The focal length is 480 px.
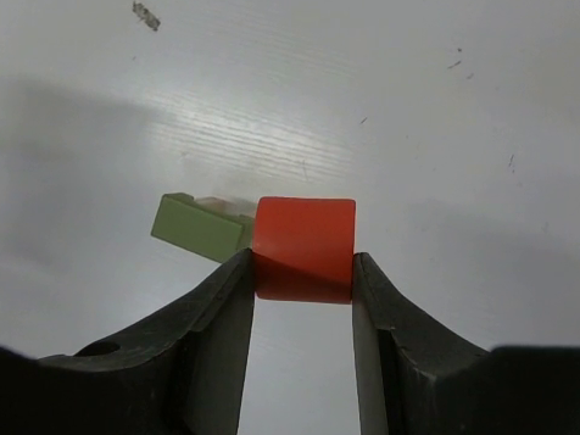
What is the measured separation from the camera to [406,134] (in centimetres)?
36.6

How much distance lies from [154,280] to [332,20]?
0.264 meters

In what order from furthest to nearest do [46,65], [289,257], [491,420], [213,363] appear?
[46,65] → [289,257] → [213,363] → [491,420]

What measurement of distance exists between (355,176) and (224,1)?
179 mm

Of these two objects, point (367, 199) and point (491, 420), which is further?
point (367, 199)

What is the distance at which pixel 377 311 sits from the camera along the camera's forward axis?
0.094 m

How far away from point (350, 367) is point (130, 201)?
0.233m

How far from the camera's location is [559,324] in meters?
0.353

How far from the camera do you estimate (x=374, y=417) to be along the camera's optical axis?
8.5cm

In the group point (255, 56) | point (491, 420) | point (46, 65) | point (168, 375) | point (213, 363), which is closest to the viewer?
point (491, 420)

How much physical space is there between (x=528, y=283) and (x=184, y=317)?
333 millimetres

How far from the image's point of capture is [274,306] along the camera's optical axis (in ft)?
1.321

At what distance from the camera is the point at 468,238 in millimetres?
362

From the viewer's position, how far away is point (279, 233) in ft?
0.507

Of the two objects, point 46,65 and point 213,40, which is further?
point 46,65

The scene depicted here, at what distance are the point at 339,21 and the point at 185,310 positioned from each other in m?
0.328

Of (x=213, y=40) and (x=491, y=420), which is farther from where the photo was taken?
(x=213, y=40)

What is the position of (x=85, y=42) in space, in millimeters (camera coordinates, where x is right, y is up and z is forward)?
(-177, 152, 419)

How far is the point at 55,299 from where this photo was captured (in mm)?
447

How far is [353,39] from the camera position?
36.8 centimetres

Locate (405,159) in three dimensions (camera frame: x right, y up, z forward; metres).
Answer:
(0.090, 0.046, 0.368)

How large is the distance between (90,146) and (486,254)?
0.344 m

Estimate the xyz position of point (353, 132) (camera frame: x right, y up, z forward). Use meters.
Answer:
(0.051, 0.068, 0.375)
